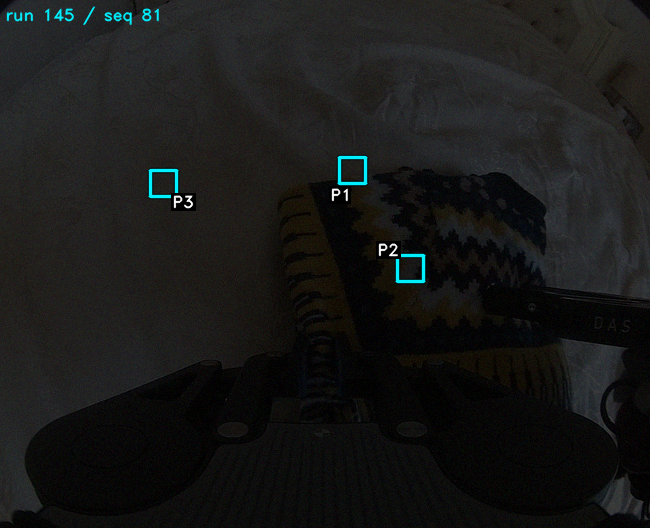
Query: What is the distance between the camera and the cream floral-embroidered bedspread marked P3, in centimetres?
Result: 19.4 cm
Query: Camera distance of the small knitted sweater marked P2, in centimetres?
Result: 17.0 cm
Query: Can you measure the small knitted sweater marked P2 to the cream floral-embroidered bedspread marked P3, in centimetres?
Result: 18.1 cm
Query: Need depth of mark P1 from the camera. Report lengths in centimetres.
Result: 22.1 cm
